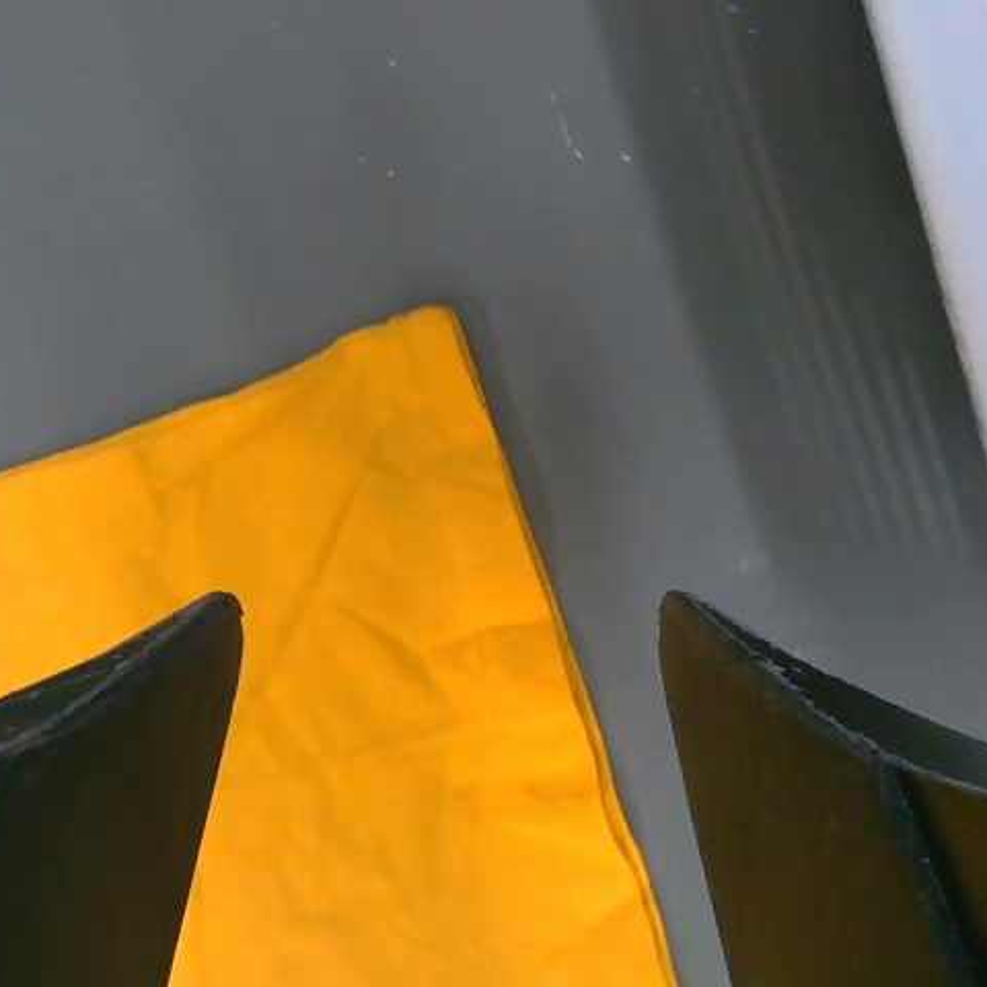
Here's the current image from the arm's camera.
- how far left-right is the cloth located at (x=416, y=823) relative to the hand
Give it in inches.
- Left: 0.5 in
